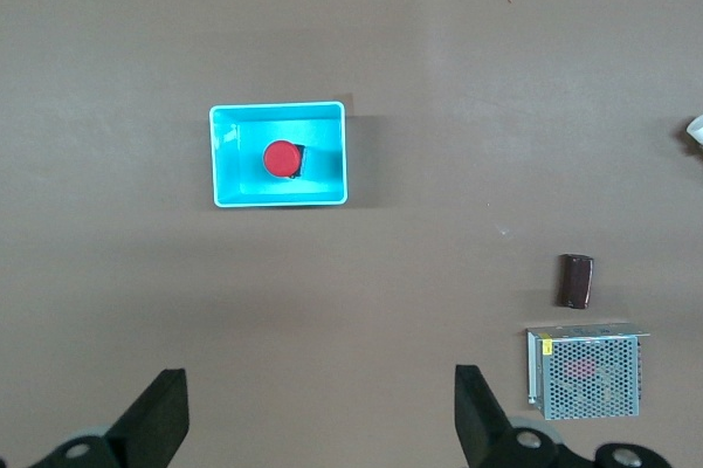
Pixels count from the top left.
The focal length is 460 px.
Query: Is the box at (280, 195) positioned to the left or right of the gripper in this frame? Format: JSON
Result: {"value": "left"}
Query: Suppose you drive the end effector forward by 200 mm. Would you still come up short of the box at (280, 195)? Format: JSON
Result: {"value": true}
